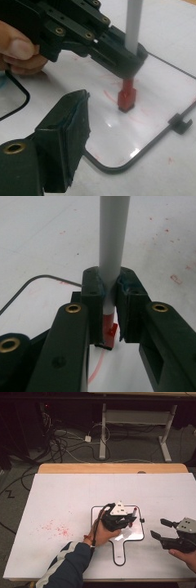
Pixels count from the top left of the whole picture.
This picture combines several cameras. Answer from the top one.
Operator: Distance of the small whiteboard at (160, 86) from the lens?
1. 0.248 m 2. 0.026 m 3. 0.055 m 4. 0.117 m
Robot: 1
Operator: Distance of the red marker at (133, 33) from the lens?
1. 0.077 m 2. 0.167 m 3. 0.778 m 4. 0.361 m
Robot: 2
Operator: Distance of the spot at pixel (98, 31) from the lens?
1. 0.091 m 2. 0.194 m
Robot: 2
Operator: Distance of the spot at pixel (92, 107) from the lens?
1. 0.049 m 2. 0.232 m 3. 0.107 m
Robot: 2
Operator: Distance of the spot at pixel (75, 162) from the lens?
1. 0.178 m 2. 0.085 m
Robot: 2
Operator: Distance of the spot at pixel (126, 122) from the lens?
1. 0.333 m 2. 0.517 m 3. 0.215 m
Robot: 3
